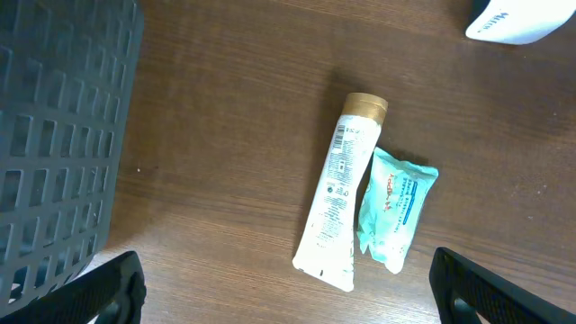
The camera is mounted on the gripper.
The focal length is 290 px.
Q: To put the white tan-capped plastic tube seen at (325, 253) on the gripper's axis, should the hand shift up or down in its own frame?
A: down
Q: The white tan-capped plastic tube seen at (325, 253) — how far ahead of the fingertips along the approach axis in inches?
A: 6.9 inches
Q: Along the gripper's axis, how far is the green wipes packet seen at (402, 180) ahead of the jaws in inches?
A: 8.2 inches
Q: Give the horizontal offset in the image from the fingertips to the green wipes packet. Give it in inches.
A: right by 4.9 inches
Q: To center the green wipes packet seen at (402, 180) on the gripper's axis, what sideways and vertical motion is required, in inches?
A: right by 4.9 inches / down by 3.4 inches
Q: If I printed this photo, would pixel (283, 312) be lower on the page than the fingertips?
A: yes
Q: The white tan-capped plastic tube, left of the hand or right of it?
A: right
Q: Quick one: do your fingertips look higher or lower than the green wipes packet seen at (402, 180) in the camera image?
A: lower
